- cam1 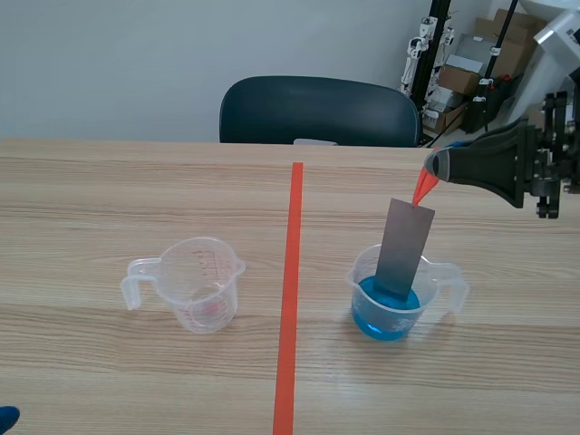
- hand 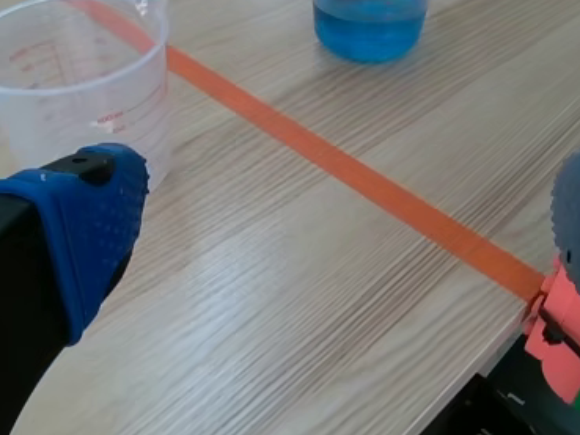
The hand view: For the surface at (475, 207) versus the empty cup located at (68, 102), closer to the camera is the empty cup located at (68, 102).
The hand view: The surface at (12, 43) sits 30 cm from the camera.
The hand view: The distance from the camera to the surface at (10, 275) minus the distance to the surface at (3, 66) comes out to -21 cm.
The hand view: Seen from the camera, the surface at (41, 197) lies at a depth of 9 cm.
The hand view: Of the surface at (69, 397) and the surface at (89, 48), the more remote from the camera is the surface at (89, 48).
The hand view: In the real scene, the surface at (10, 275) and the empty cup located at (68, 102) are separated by 18 cm, point to point.
